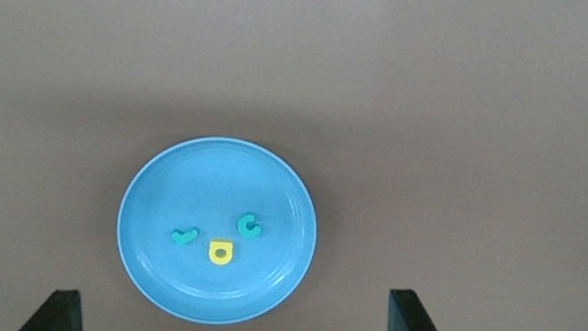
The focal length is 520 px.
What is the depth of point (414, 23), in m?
0.515
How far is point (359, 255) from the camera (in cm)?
55.2
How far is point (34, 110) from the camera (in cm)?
51.2
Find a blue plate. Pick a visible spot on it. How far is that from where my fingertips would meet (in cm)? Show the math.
Where the fingertips would meet: pixel (236, 301), depth ≈ 16.4 cm
Blue plate: pixel (216, 227), depth ≈ 53.7 cm
Forward = object depth - fingertip depth = 53.7 - 16.4 = 37.3 cm
Right of the fingertips ≈ -4.4 cm
Down from the fingertips ≈ 6.4 cm
Straight-line distance = √(forward² + right² + down²) = √(37.3² + (-4.4)² + 6.4²) = 38.1 cm
